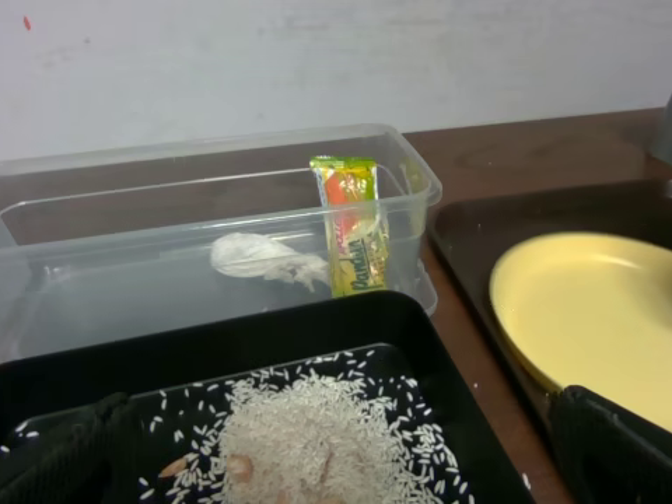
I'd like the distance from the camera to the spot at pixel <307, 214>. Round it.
0.26 meters
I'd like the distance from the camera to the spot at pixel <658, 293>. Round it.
0.33 meters
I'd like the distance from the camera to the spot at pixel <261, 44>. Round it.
0.52 meters
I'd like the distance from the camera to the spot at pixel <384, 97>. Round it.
0.58 meters
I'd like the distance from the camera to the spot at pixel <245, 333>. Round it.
0.28 meters
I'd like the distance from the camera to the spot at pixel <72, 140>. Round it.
0.54 meters
